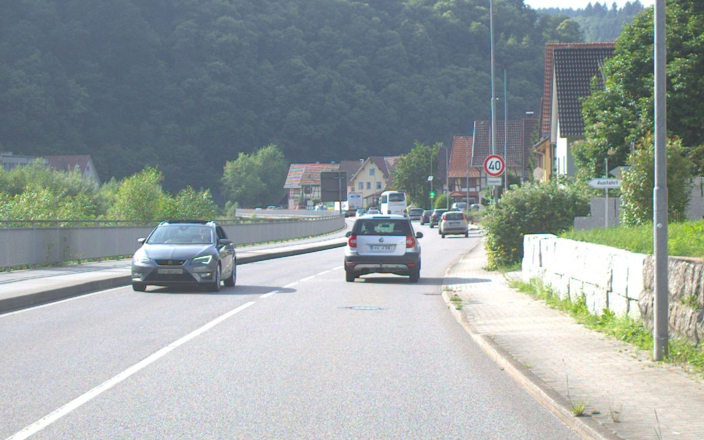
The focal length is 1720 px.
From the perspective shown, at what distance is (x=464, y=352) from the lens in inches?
789

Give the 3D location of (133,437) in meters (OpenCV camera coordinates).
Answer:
(-1.52, 1.51, 11.96)

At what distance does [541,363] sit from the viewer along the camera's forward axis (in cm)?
1721

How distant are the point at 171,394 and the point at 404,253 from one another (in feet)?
83.5

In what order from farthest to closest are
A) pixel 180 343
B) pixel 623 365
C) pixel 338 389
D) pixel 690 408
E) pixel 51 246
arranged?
pixel 51 246 > pixel 180 343 > pixel 623 365 > pixel 338 389 > pixel 690 408

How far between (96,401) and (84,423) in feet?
5.04

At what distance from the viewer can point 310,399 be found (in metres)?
14.7

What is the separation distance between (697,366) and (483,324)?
910 cm

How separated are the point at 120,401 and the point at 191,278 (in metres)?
21.0

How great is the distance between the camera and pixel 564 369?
1641cm

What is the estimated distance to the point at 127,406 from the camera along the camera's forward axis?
45.1 ft

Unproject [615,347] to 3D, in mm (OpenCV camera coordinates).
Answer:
(2887, 1389, 18808)

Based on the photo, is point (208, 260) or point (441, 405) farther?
point (208, 260)

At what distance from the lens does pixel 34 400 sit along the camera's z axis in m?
14.3

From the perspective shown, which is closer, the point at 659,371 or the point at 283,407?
the point at 283,407

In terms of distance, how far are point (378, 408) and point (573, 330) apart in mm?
8858

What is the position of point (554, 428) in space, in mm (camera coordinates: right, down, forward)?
(1502, 1542, 12757)

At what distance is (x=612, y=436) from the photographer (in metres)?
11.5

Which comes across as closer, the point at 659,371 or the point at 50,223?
the point at 659,371

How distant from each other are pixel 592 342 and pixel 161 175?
4087 cm

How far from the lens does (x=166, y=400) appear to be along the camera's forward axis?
14355mm

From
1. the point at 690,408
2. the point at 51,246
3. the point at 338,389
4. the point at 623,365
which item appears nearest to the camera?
the point at 690,408

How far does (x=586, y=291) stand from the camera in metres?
26.6
